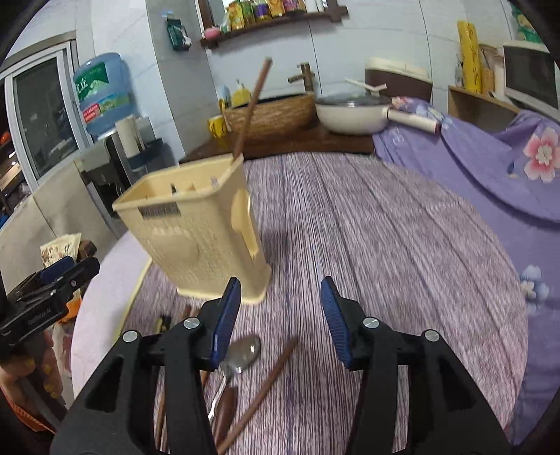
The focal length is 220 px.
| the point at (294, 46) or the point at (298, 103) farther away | The point at (294, 46). |
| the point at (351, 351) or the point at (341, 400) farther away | The point at (341, 400). |
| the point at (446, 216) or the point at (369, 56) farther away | The point at (369, 56). |
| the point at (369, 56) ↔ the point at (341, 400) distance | 119.4 cm. |
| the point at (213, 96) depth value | 102.3 cm. |
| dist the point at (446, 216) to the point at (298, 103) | 61.9 cm. |
